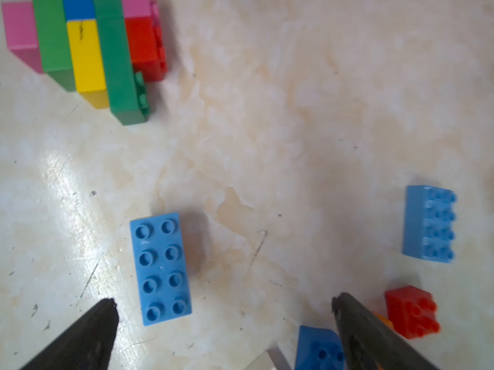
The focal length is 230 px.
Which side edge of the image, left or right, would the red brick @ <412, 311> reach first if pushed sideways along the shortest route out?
Right.
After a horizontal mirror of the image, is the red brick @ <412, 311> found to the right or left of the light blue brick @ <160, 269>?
Left.
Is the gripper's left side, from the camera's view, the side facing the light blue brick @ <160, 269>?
Yes.
